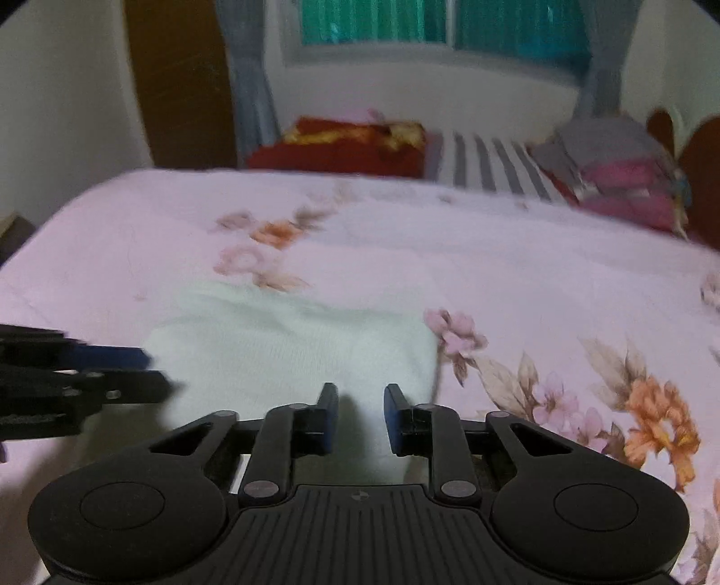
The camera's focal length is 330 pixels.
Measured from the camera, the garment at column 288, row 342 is 18 cm away.
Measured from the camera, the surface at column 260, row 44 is 127 cm away.
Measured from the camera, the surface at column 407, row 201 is 34 cm away.
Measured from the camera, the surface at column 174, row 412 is 15 cm away.
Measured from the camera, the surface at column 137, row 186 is 43 cm away.
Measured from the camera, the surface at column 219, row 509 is 5 cm away.
